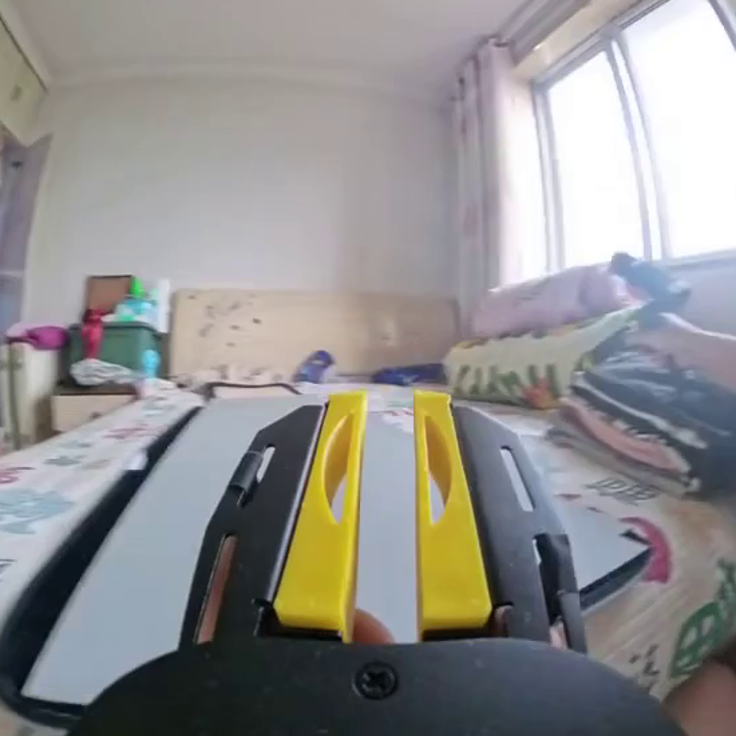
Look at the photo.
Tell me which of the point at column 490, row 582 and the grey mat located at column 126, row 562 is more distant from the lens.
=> grey mat located at column 126, row 562
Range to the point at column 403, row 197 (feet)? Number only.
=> 11.2
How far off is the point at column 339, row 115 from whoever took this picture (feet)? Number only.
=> 10.5
